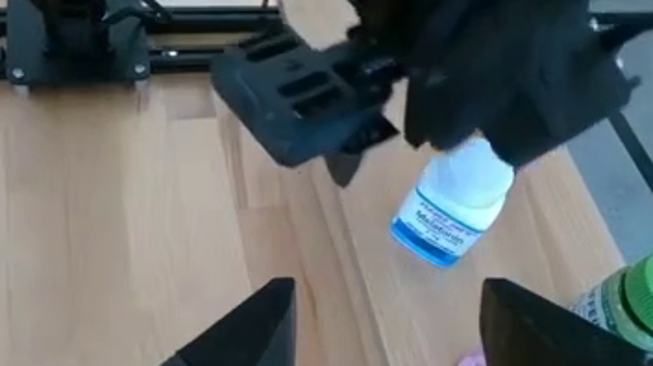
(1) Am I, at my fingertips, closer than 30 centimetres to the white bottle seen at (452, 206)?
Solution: Yes
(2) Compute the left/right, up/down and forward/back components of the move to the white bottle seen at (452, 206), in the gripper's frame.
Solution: Right 5.9 centimetres, then down 6.4 centimetres, then forward 21.9 centimetres
